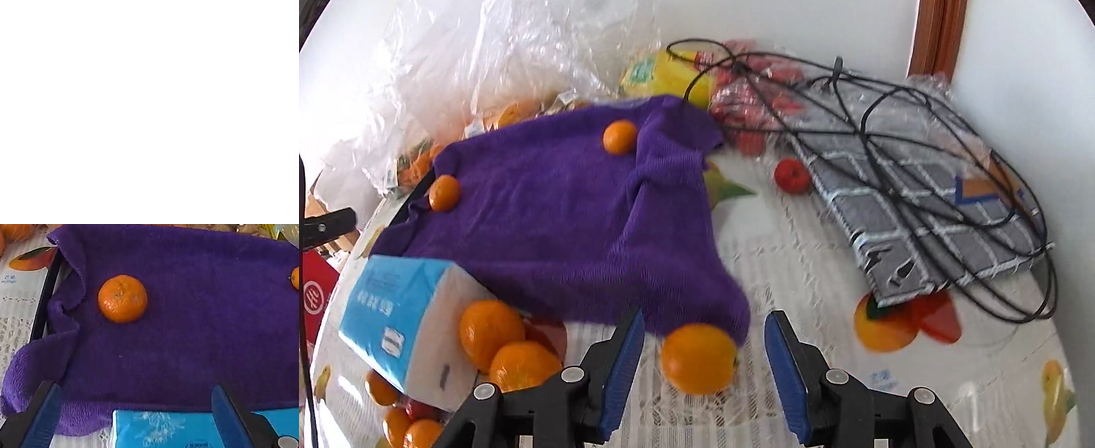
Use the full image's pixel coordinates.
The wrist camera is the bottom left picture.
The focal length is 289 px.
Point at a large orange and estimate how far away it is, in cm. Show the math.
Position in the image: (122, 298)
Endpoints: (97, 298), (148, 298)
Apparent size = 148 − 97 = 51 px
Physical size ≈ 4.4 cm
Distance from the camera = focal length × physical size ÷ apparent size = 289 × 4.4 ÷ 51 = 24.9 cm
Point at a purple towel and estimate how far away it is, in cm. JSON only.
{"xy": [212, 325], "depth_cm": 26.8}
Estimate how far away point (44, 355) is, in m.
0.206
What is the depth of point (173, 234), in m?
0.311
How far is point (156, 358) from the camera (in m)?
0.241
